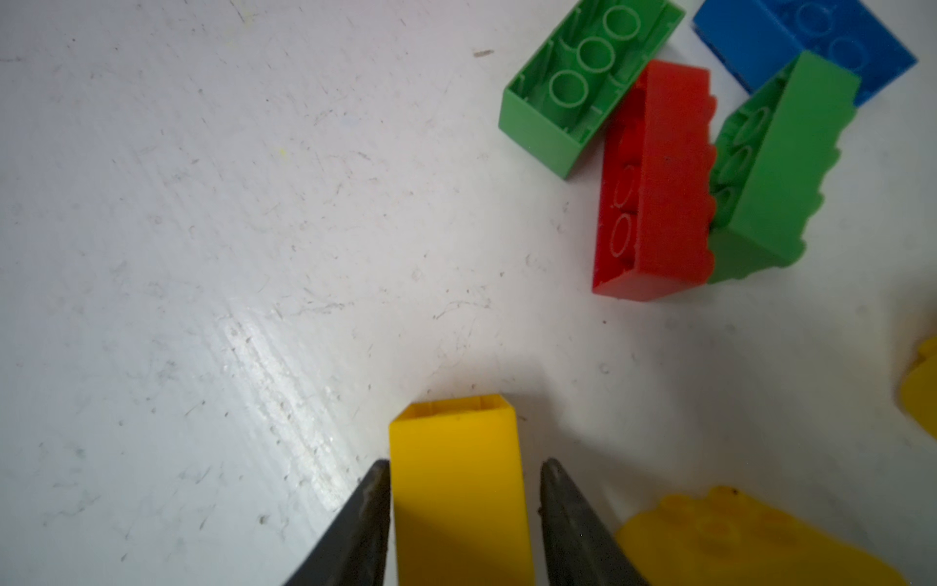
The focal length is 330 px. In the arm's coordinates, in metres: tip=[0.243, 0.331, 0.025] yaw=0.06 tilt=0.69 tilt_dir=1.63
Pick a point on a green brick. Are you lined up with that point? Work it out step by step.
Green brick: pixel (776, 143)
Going straight down, the gripper lands at: (468, 477)
Offset right in the picture ~ 0.089 m
Offset up in the picture ~ 0.089 m
Picture right, in the arm's axes = (cos(yaw), sin(yaw)) = (cos(0.06), sin(0.06)) = (0.998, 0.060)
Picture up, in the arm's axes = (-sin(yaw), cos(yaw)) = (-0.060, 0.998)
Move = offset right * picture right + offset up * picture up = 0.089 * (0.998, 0.060) + 0.089 * (-0.060, 0.998) = (0.083, 0.094) m
New position = tip + move = (0.243, 0.331) + (0.083, 0.094) = (0.326, 0.425) m
Distance to move = sqrt(0.083**2 + 0.094**2) = 0.125 m
Lined up (within 0.02 m)? 0.125 >= 0.02, so no
